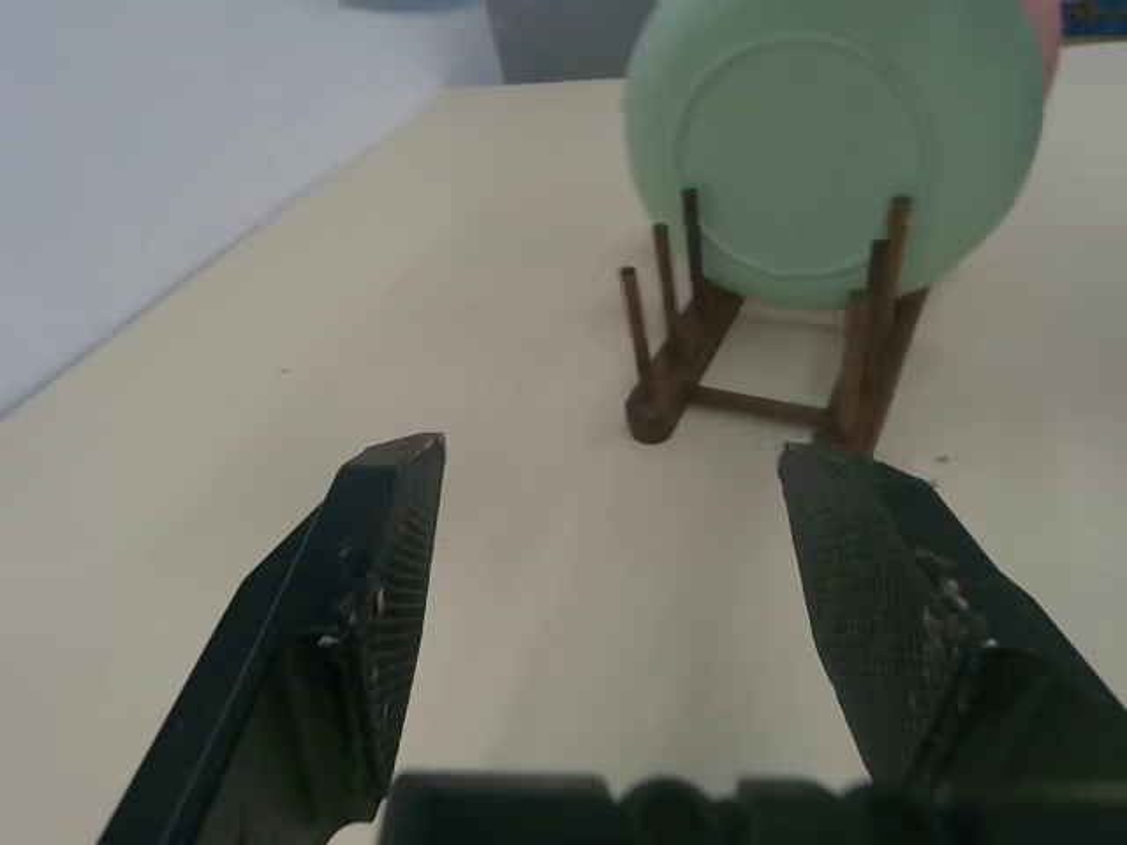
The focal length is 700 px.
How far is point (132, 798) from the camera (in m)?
0.054
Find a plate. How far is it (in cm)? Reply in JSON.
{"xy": [803, 113], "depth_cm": 25.7}
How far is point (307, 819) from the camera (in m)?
0.063
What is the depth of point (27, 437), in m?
0.469
